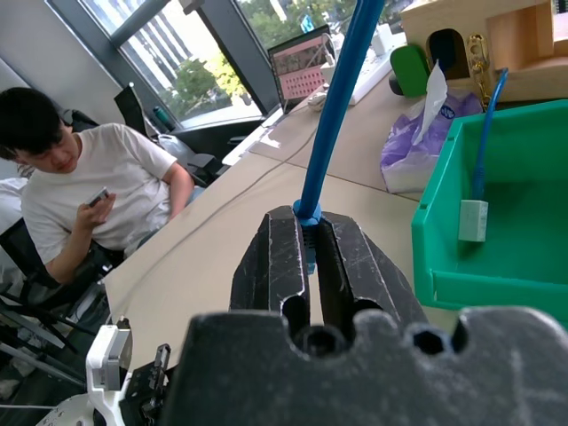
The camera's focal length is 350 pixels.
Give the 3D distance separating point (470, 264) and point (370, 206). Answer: Roughly 15.4 cm
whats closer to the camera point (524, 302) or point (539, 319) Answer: Point (539, 319)
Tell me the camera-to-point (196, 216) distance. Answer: Roughly 73.9 cm
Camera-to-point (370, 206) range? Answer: Roughly 41.8 cm
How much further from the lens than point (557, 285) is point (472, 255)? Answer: Roughly 8.1 cm
